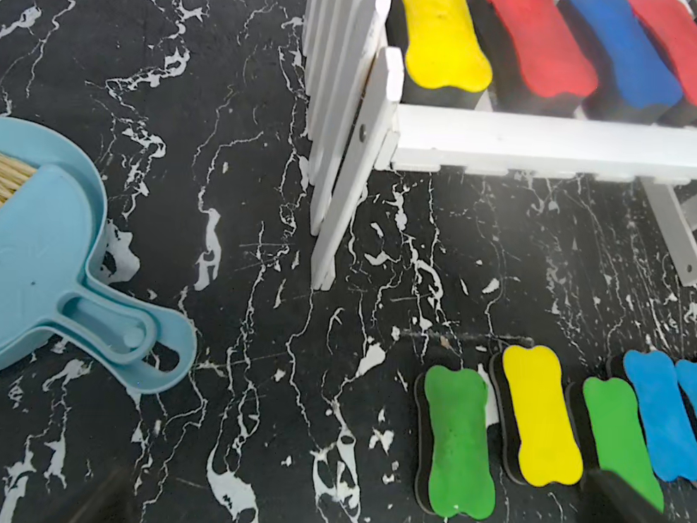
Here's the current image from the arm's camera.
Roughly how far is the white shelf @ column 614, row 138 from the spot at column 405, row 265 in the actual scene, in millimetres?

151

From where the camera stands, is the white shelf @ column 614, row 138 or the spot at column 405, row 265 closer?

white shelf @ column 614, row 138

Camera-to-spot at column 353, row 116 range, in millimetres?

210

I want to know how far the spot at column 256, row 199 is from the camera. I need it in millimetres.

314

